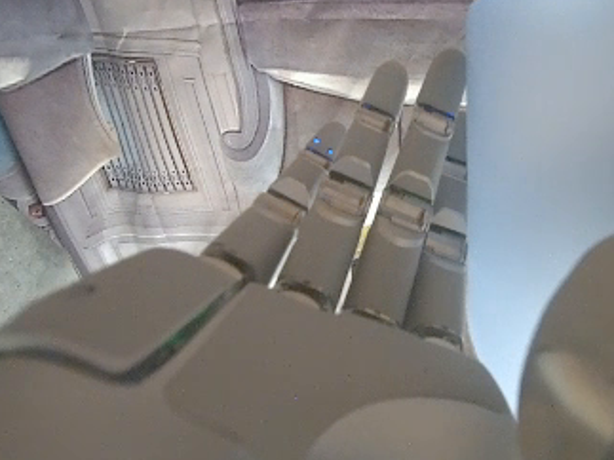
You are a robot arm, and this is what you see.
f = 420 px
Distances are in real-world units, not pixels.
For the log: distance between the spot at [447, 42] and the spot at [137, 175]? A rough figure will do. About 49 centimetres, straight-line.
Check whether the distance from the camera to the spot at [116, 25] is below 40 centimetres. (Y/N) N
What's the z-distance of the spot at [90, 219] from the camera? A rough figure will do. Roughly 74 centimetres from the viewpoint.
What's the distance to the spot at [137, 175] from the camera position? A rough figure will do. Depth: 70 centimetres.
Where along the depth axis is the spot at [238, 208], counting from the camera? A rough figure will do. I'd say 70 centimetres.
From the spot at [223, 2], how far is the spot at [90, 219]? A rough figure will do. Roughly 39 centimetres in a straight line.
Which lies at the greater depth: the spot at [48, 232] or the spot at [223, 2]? It would be the spot at [48, 232].
